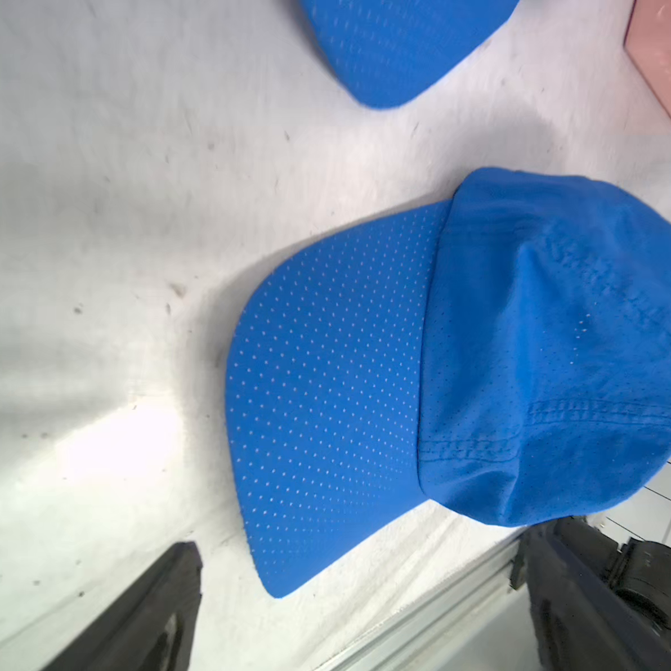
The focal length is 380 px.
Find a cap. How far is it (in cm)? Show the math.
Pixel: (470, 353)
Edge pixels: (422, 208), (508, 525)
Size in pixels = sqrt((508 - 422)^2 + (525 - 208)^2) = 328 px
True size: about 15.4 cm
Distance from the camera = focal length * true size / size in pixels = 380 * 15.4 / 328 = 17.8 cm
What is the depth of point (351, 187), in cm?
15.7
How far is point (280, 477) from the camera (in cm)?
15.4
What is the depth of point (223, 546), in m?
0.169
